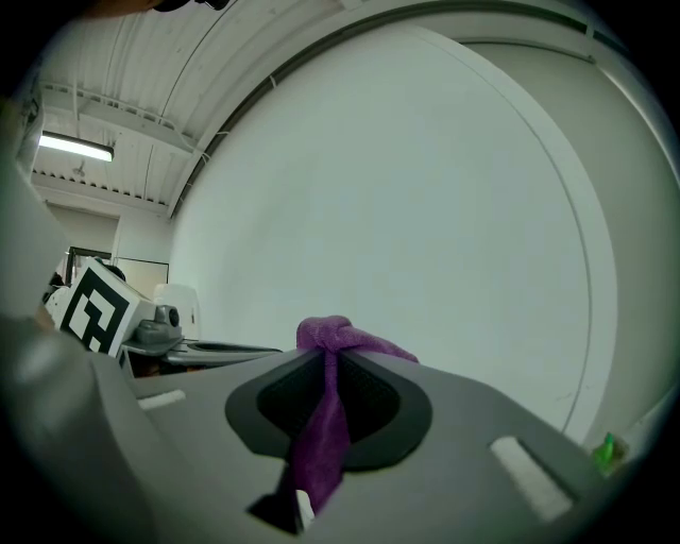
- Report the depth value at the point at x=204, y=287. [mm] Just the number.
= 720
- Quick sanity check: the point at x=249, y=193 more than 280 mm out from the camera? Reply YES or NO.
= YES
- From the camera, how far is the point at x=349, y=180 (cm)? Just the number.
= 33.4
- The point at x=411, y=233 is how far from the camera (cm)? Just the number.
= 26.1
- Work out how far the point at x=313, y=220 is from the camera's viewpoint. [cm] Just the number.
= 37.0
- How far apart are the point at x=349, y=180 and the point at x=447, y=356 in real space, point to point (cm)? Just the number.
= 39.4
